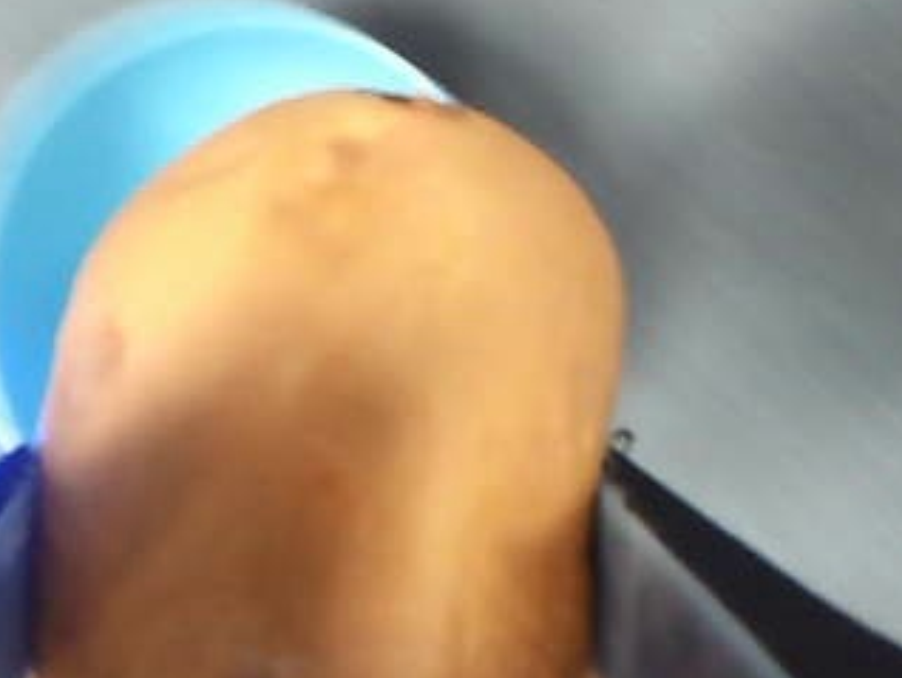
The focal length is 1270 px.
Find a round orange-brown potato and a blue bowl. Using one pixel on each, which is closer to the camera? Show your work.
Round orange-brown potato: at (344, 333), depth ≈ 11.0 cm
Blue bowl: at (168, 72), depth ≈ 27.9 cm
Comparison: 11.0 < 27.9
Answer: round orange-brown potato
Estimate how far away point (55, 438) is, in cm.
12.1
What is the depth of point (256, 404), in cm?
10.8
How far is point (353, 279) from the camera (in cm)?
11.2
